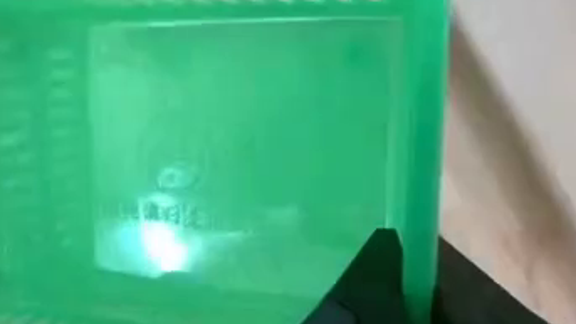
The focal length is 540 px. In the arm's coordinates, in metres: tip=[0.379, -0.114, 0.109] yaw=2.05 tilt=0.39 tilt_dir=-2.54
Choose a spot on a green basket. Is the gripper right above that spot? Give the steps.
Green basket: at (121, 62)
Spot straight below the gripper: (380, 220)
Gap right in the picture ≈ -0.092 m
Gap up in the picture ≈ 0.056 m
Picture right, in the arm's axes = (cos(yaw), sin(yaw)) = (cos(2.05), sin(2.05)) = (-0.461, 0.887)
Picture up, in the arm's axes = (-sin(yaw), cos(yaw)) = (-0.887, -0.461)
Move = gap right × picture right + gap up × picture up = -0.092 × (-0.461, 0.887) + 0.056 × (-0.887, -0.461) = (-0.007, -0.107) m
New position = tip + move = (0.379, -0.114) + (-0.007, -0.107) = (0.372, -0.221) m
Length of the move = √((-0.007)² + (-0.107)²) = 0.107 m
Lined up (within 0.02 m)? 0.107 ≥ 0.02, so no
